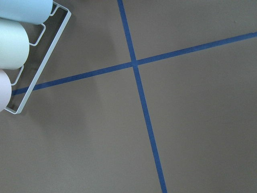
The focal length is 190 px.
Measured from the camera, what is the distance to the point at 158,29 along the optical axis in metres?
0.36

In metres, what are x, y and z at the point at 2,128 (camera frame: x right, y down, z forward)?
(-0.255, 0.062, 0.376)

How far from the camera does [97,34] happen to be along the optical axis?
367 mm

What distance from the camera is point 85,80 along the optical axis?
0.37 meters

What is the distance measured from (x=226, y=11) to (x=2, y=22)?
0.38 metres

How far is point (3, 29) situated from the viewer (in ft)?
0.83

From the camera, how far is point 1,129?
376 mm

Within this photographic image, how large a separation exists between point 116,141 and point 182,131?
0.13 meters

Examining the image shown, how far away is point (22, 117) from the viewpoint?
0.37 meters

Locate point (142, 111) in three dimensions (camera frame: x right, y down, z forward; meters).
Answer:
(0.028, 0.026, 0.365)

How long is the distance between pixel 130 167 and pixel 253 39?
34.4 centimetres

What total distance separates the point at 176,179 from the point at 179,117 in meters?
0.12

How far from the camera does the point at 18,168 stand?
0.38 metres

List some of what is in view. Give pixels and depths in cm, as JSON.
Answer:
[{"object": "cup rack", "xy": [41, 69], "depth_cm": 36.9}]

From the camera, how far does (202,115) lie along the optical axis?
0.36 meters
